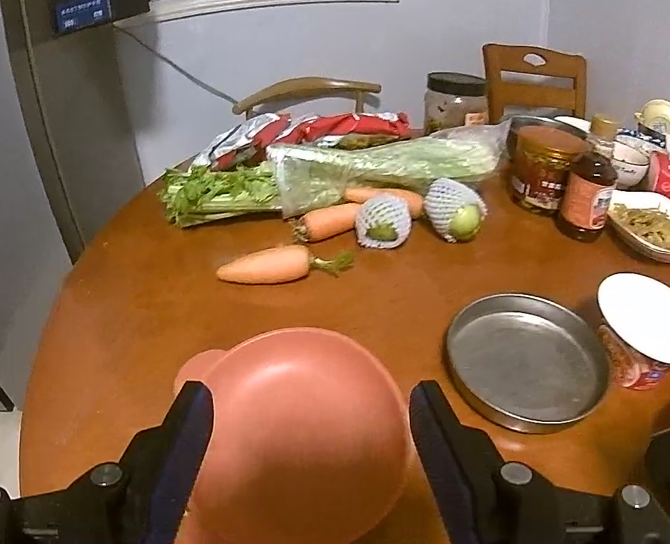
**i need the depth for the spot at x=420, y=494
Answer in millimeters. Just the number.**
235

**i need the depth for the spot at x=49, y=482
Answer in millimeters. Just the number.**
223

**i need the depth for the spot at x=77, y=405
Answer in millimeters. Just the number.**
280

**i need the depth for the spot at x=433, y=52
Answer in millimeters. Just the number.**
1344

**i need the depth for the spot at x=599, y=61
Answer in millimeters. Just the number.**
1111

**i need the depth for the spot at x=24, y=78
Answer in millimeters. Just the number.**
586

